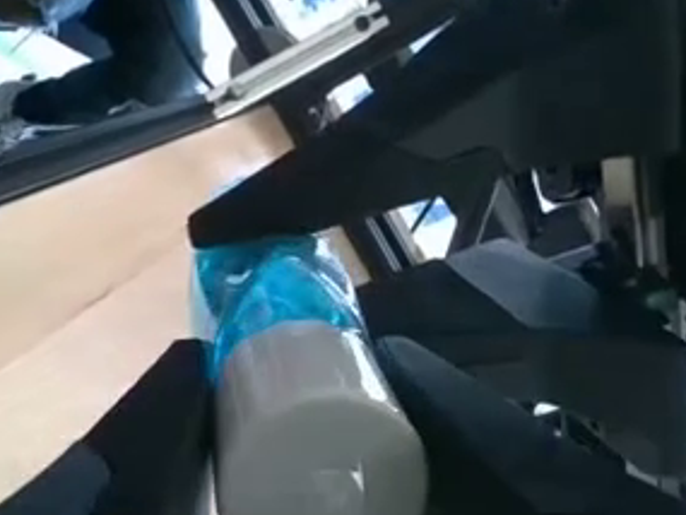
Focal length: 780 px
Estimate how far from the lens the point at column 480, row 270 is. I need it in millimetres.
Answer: 157
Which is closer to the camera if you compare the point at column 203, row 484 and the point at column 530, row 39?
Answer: point at column 203, row 484
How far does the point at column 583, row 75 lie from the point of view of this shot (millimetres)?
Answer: 127
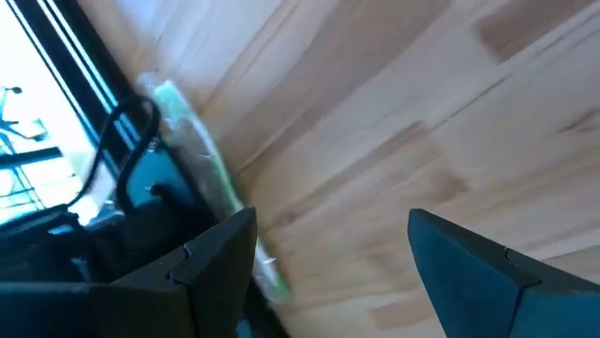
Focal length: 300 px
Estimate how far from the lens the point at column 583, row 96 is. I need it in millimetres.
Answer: 121
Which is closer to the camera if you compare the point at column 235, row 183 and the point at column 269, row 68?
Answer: point at column 269, row 68
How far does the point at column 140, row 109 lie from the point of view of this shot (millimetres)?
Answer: 249
